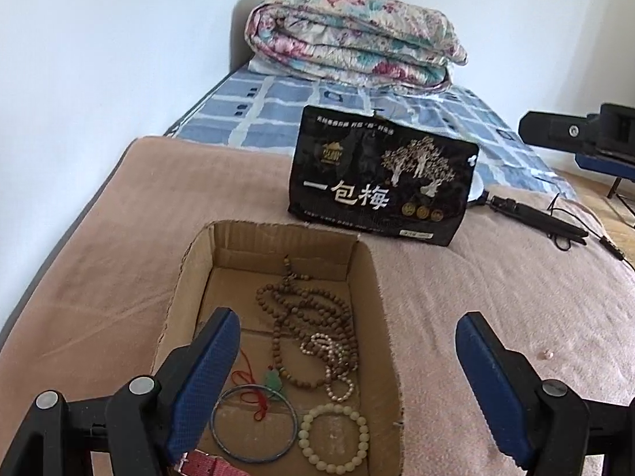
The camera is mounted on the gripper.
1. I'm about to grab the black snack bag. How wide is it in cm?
14.7 cm
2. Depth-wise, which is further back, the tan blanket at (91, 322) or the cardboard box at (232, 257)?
The cardboard box
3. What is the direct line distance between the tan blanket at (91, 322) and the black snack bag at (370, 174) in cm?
37.3 cm
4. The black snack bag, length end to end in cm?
23.5 cm
